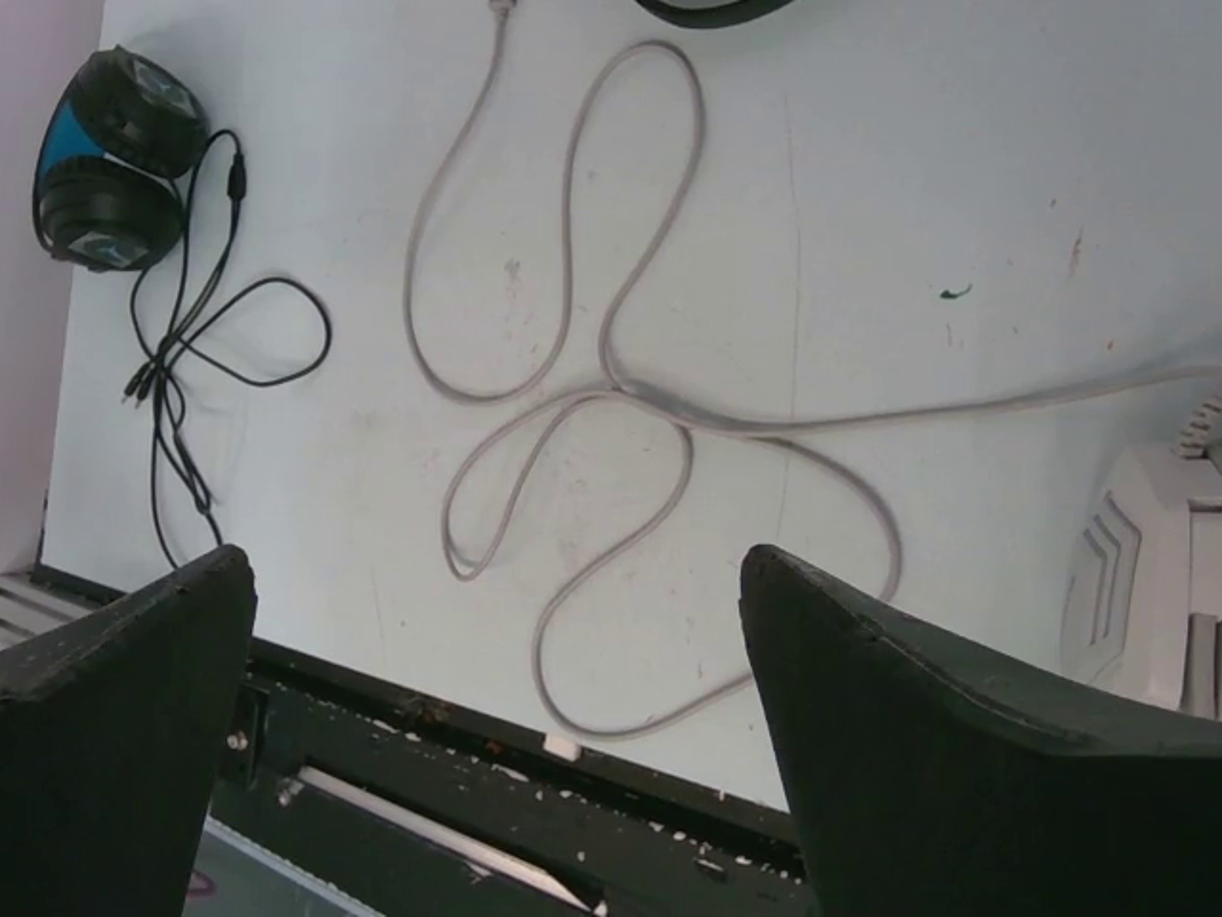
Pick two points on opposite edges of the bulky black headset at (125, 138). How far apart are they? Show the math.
Actual size ≈ 16.4 cm
Opposite edges: (90, 269), (147, 60)
Apparent size = √((147 - 90)² + (269 - 60)²) = 217 px
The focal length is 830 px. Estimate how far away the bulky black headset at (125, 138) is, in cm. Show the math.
Depth = focal length · actual size / apparent size = 830 · 16.4 / 217 = 62.7 cm
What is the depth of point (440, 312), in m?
0.53
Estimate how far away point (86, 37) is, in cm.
83.1
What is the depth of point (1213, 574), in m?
0.24
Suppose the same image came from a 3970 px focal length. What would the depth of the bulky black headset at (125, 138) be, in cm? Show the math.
Depth = focal length · actual size / apparent size = 3970 · 16.4 / 217 = 300.0 cm
